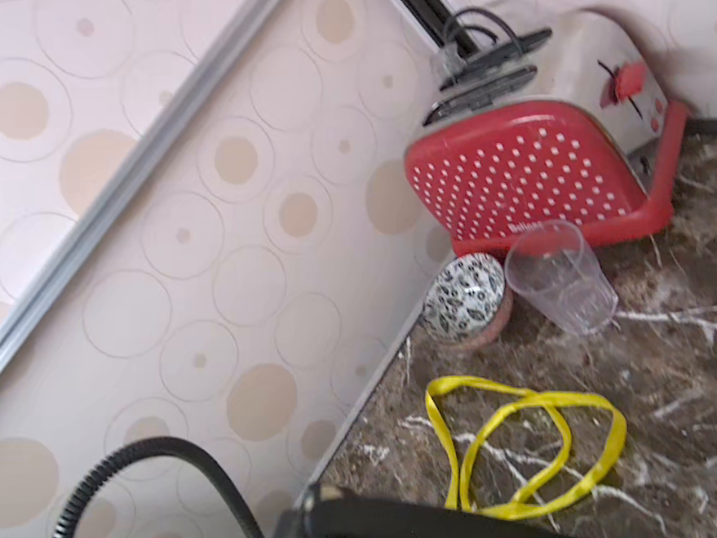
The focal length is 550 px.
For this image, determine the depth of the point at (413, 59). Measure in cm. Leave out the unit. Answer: 79
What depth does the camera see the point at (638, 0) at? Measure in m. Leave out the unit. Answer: 0.58
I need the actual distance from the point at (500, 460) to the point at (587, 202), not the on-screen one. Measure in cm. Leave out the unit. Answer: 26
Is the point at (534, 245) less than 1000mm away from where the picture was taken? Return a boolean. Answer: True
